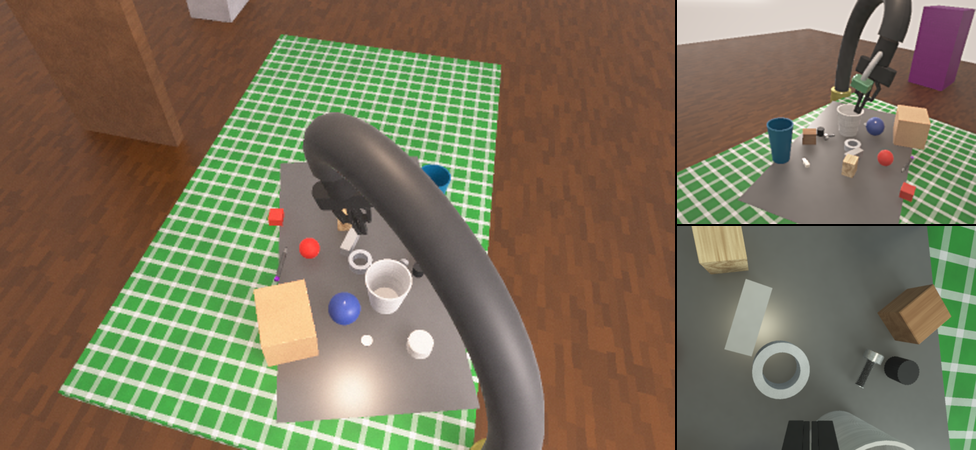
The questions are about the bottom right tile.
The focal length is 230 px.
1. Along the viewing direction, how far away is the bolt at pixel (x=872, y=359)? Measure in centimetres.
Somewhere near 22.1 centimetres.
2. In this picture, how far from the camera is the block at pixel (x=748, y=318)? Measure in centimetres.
Roughly 17.9 centimetres.
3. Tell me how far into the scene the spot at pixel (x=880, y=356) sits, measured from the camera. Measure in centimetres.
Estimated at 22.2 centimetres.
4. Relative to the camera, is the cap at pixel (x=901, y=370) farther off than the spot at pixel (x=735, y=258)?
Yes
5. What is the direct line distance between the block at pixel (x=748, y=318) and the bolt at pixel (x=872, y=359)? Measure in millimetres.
Best guess: 117 millimetres.
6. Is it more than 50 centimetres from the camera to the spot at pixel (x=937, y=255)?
No
